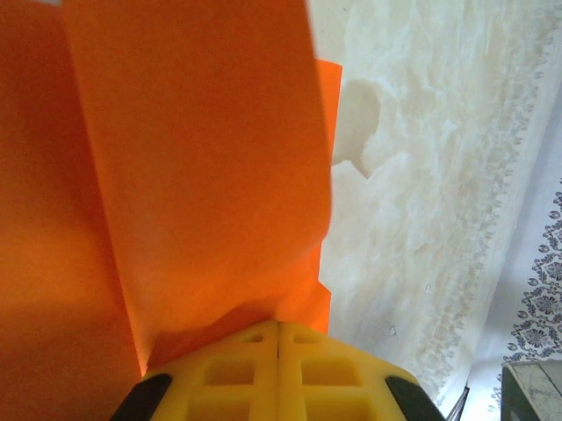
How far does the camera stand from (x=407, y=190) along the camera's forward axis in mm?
149

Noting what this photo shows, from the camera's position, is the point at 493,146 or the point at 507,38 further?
the point at 493,146

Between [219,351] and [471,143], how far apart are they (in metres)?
0.20

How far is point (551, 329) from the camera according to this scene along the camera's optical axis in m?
0.56

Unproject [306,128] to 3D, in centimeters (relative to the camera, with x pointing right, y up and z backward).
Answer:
(0.7, 2.0, -8.1)

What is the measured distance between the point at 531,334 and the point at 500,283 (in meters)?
0.09

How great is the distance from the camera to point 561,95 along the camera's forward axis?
0.59 m

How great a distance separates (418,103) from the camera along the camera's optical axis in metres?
0.14

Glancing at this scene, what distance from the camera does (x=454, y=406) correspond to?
21.05 inches

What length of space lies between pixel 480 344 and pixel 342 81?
2.255 ft

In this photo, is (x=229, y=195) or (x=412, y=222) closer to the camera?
(x=229, y=195)

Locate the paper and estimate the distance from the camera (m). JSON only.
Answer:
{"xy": [176, 175], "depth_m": 0.061}

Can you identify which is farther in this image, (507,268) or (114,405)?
(507,268)

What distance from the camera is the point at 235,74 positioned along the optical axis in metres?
0.06

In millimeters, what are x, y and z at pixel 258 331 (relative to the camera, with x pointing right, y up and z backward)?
(-4, -29, -84)

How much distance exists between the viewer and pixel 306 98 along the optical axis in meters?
0.08

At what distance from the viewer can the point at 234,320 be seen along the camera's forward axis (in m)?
0.08
